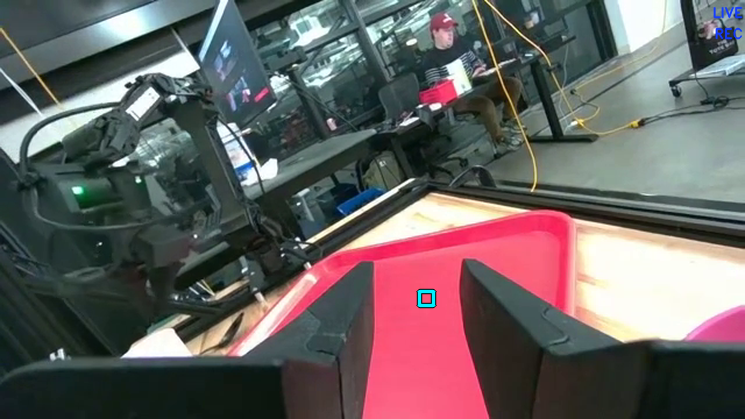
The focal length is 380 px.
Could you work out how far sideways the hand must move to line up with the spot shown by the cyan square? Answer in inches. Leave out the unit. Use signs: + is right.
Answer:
1.9
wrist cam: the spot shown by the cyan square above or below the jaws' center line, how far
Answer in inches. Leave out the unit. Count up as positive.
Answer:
-8.3
